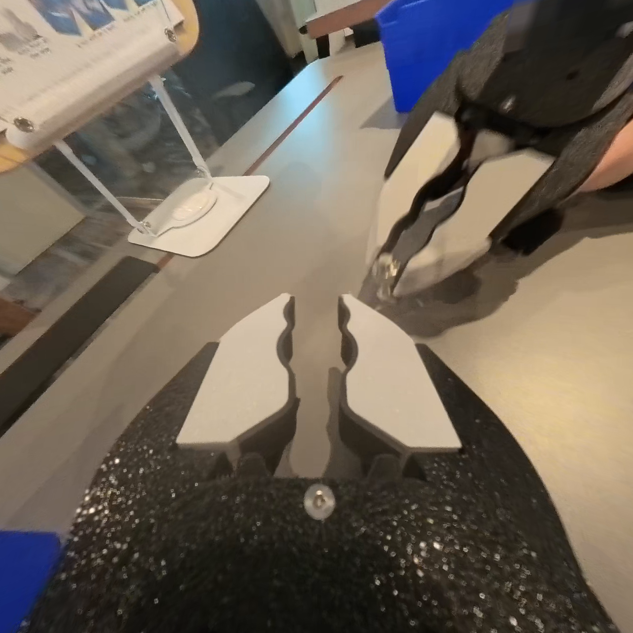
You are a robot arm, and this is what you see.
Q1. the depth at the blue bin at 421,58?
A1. around 30.5 cm

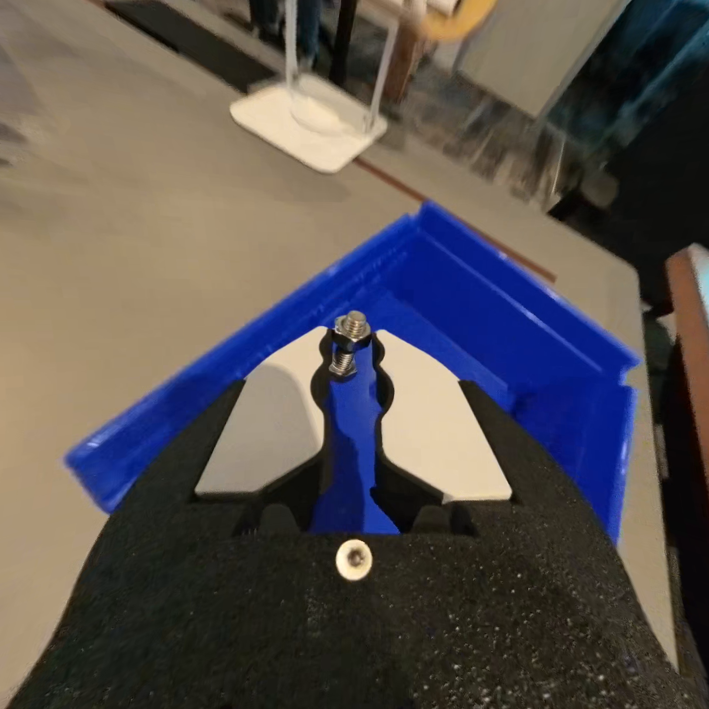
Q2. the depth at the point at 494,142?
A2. around 235.2 cm

